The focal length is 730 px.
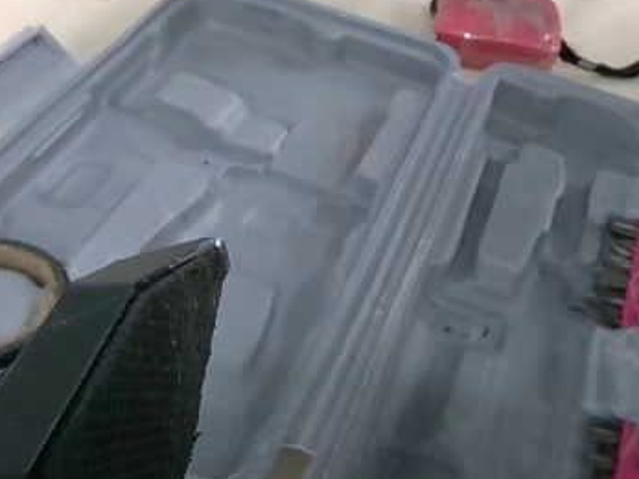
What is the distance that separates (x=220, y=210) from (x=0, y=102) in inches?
2.99

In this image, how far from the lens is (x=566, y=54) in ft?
1.04

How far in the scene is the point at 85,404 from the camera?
0.07m

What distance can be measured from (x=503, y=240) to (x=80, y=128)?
144 millimetres

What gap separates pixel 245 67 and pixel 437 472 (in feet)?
0.56

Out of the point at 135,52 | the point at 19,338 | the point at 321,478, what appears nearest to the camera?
the point at 321,478

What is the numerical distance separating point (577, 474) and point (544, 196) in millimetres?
94

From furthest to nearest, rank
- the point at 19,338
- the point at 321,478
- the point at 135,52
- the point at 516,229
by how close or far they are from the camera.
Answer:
1. the point at 135,52
2. the point at 516,229
3. the point at 19,338
4. the point at 321,478

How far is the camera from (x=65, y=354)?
6.9 centimetres

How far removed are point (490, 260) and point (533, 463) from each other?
62mm

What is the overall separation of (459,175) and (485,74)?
0.06 meters

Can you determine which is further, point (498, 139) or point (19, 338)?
point (498, 139)

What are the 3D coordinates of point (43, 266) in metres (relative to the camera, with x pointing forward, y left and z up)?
(0.211, 0.076, -0.007)

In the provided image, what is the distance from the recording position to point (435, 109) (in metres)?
0.26

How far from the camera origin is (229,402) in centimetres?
19.0

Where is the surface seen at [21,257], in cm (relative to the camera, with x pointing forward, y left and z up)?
(21.3, 8.3, -0.4)

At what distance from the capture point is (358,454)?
0.18 meters

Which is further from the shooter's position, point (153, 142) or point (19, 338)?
point (153, 142)

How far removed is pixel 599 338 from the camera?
0.671ft

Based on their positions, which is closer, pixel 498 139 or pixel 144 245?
pixel 144 245

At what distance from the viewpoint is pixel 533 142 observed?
0.861ft

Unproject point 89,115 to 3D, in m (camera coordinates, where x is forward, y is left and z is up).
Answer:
(0.253, 0.077, 0.042)

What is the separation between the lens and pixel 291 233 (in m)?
0.23
